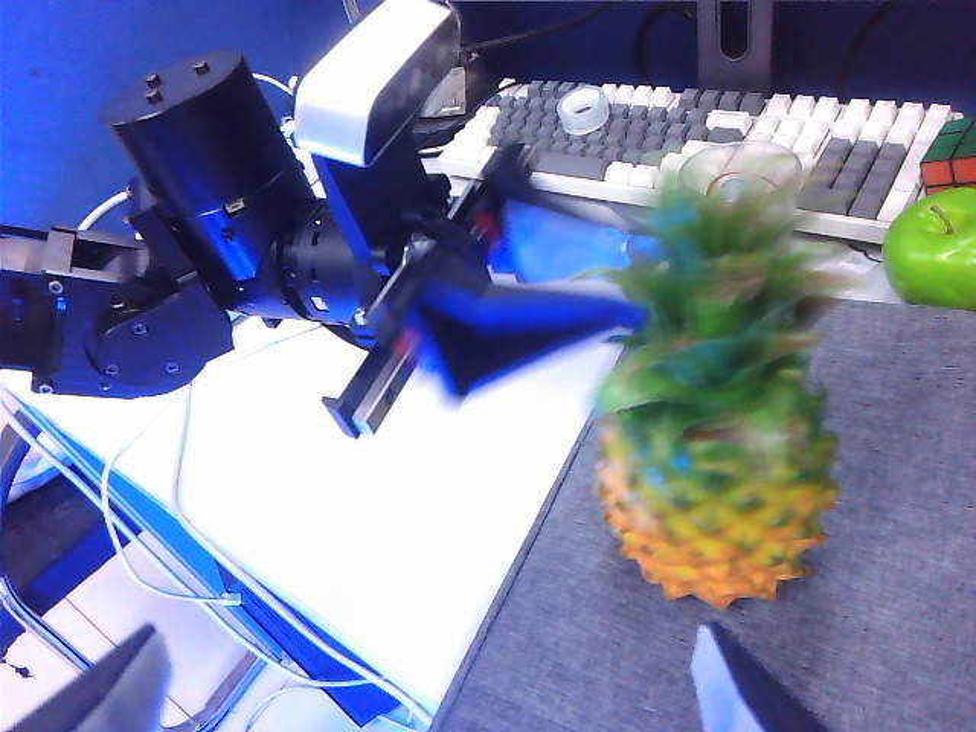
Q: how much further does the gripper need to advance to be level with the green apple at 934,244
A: Approx. 34.6 cm.
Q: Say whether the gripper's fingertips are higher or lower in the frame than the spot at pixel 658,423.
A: Lower.
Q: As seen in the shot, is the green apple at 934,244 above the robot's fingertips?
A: Yes.
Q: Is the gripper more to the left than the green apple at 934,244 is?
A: Yes.
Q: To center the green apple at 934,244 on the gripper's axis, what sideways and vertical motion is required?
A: Right 27.0 cm; down 7.9 cm.
